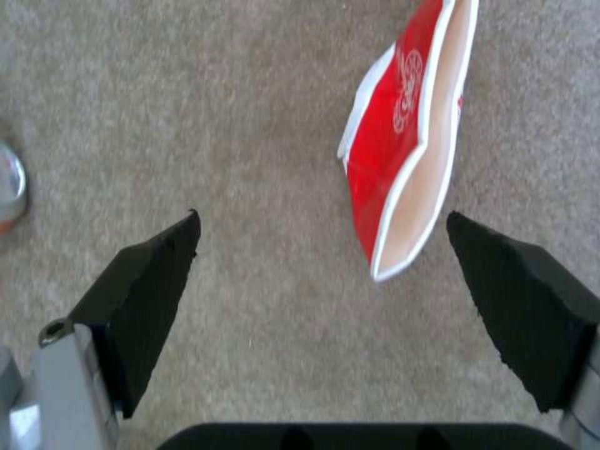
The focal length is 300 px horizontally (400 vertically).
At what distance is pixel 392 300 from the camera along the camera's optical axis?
257 millimetres

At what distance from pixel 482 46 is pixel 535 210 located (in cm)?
10.6

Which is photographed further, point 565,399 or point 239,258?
point 239,258

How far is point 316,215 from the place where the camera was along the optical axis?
0.874 ft

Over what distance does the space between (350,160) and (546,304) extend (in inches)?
6.92

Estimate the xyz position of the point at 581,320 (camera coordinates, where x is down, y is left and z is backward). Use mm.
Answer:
(16, -65, -68)

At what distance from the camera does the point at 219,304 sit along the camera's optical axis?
0.28m

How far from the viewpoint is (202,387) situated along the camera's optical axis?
0.29 meters

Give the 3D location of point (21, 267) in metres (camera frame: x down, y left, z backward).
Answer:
(0.033, 0.288, -0.311)

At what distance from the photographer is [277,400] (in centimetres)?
27.5

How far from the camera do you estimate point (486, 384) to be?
246mm

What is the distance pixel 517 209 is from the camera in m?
0.24

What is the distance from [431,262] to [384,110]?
103 mm

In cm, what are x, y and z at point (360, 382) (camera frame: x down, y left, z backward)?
(10.3, -5.3, -26.3)

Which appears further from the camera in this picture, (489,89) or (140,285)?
(489,89)

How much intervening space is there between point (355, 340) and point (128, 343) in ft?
0.71

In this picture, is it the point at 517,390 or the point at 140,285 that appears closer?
the point at 140,285

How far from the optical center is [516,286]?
8.7 centimetres

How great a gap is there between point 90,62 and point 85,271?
15.5 centimetres

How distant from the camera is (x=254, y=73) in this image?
27.2 centimetres

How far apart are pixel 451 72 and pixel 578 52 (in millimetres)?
162
